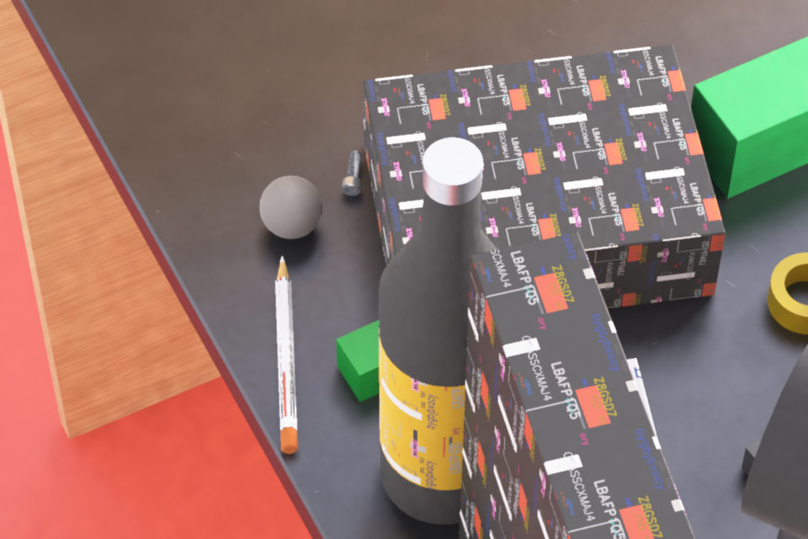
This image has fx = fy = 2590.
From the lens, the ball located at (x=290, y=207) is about 1.62 metres away.
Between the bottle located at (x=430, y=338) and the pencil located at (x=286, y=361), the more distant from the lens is the pencil.
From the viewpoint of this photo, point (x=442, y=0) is 1.76 metres away.
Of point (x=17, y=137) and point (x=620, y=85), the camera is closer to point (x=620, y=85).
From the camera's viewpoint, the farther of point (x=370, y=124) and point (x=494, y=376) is point (x=370, y=124).
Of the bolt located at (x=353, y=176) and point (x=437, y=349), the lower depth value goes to point (x=437, y=349).
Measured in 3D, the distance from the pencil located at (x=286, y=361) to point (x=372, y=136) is 0.15 metres.
